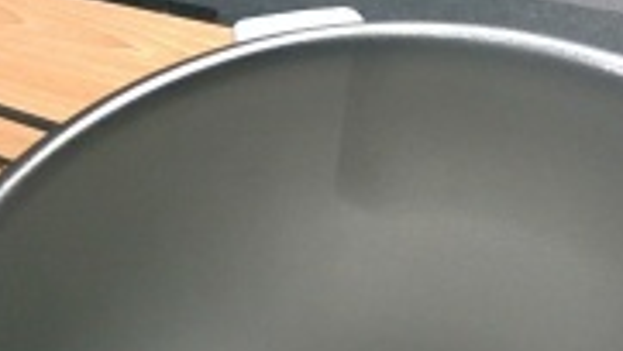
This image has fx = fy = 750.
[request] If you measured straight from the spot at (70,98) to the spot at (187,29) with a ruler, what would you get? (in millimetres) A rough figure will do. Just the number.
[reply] 89
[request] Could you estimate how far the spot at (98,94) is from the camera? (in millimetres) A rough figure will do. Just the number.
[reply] 437
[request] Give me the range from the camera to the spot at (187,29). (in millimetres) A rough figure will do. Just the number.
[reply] 480
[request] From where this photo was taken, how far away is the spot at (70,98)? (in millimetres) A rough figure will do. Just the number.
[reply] 436
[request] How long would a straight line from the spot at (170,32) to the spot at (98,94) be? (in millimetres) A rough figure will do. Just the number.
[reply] 69
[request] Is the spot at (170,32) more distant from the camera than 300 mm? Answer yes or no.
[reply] yes
